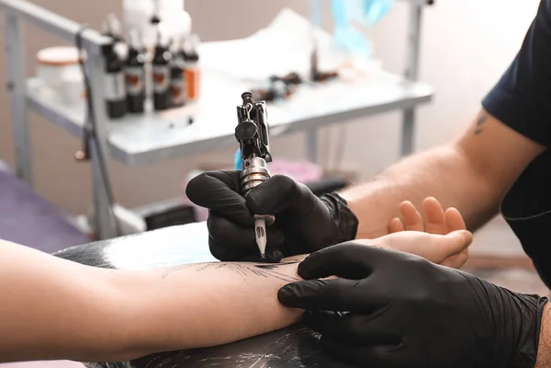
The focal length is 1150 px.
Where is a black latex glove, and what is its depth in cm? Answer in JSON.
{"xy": [268, 199], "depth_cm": 111.9}
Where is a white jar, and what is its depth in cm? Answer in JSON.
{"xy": [61, 73], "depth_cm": 192.8}
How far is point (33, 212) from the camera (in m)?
1.802
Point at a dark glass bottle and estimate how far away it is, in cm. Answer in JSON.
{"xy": [135, 76], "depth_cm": 181.8}
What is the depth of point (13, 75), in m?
1.980
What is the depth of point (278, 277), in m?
1.128
